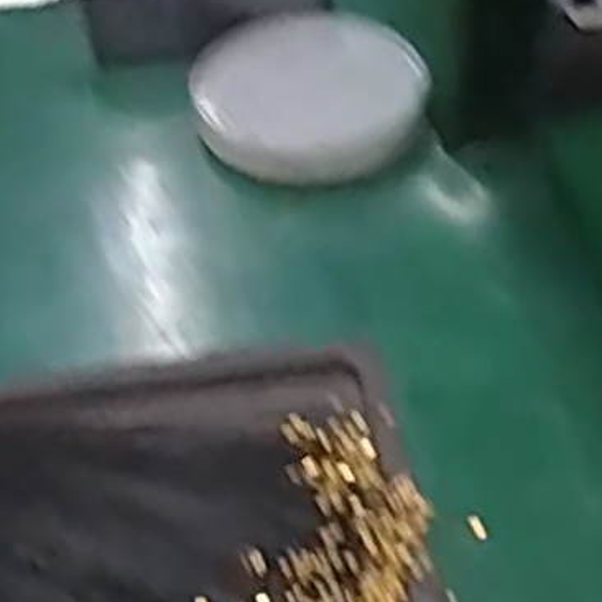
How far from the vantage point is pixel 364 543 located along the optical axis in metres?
0.381

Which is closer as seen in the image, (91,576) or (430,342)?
(91,576)

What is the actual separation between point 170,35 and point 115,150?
0.073 metres

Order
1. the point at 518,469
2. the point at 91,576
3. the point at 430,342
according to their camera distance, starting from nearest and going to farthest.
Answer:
the point at 91,576 → the point at 518,469 → the point at 430,342

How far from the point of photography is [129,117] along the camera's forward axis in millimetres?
566

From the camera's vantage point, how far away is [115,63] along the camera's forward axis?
1.922 ft

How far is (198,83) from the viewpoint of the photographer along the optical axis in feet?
1.852

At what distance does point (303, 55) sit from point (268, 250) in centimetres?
10.5

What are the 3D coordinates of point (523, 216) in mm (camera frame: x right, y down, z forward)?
(100, -38, 522)

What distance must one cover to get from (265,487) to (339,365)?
0.058 meters

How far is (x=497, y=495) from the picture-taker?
1.360 feet

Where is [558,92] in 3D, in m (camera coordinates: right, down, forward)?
(0.129, -0.105, 0.583)

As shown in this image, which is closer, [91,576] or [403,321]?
[91,576]

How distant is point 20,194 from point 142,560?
21.2 centimetres

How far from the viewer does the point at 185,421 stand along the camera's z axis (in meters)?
0.429

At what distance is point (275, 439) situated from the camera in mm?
422

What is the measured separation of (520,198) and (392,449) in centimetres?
17.2

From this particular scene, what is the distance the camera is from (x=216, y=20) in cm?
58.3

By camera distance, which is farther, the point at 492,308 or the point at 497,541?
the point at 492,308

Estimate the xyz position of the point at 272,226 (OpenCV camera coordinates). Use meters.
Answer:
(-0.013, -0.035, 0.537)

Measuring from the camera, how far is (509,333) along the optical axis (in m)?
0.477

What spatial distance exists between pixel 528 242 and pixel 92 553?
0.236 m

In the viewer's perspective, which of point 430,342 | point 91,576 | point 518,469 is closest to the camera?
point 91,576
